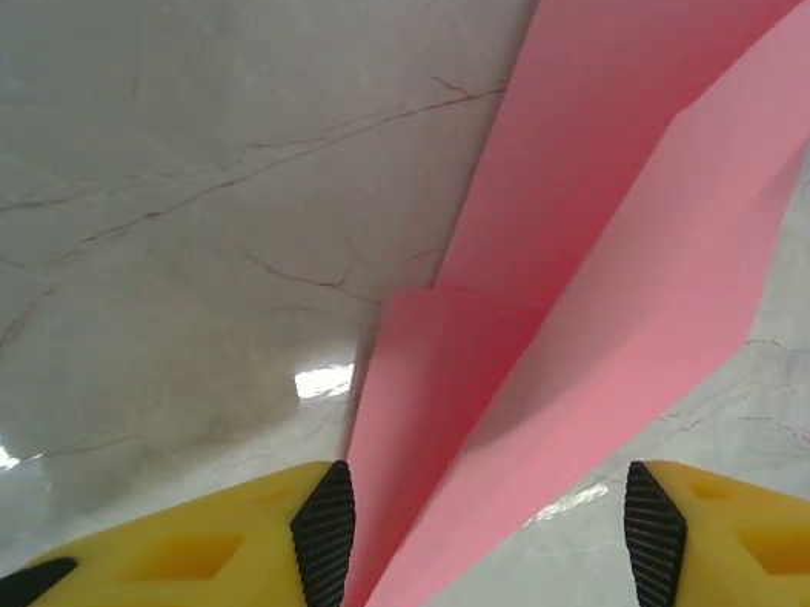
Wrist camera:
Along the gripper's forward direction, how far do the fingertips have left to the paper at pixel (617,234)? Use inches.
2.0in

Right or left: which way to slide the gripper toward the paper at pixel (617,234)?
right

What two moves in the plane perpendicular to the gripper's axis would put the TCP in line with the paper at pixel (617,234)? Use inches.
1.1in right, then 0.9in up

